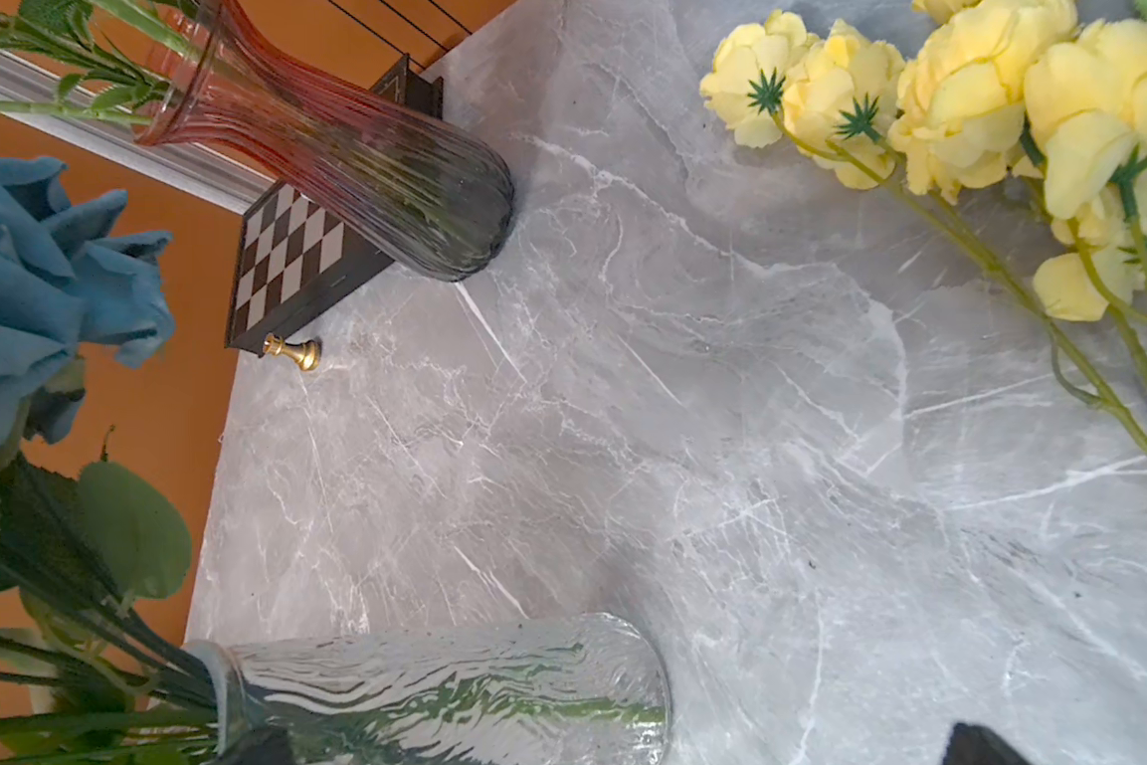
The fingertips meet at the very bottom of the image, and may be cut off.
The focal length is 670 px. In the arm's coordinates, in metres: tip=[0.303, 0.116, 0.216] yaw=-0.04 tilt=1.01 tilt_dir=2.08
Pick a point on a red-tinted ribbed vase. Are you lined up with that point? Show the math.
Red-tinted ribbed vase: at (344, 140)
Going straight down, the gripper lands at: (977, 691)
Error right in the picture ≈ -0.286 m
Error up in the picture ≈ 0.285 m
Picture right, in the arm's axes = (cos(yaw), sin(yaw)) = (cos(-0.04), sin(-0.04)) = (0.999, -0.040)
Picture up, in the arm's axes = (-sin(yaw), cos(yaw)) = (0.040, 0.999)
Move = error right × picture right + error up × picture up = -0.286 × (0.999, -0.040) + 0.285 × (0.040, 0.999) = (-0.274, 0.296) m
Target = tip + move = (0.303, 0.116) + (-0.274, 0.296) = (0.029, 0.412) m
Distance to move = √((-0.274)² + 0.296²) = 0.403 m
Lined up (within 0.02 m)? 0.403 ≥ 0.02, so no
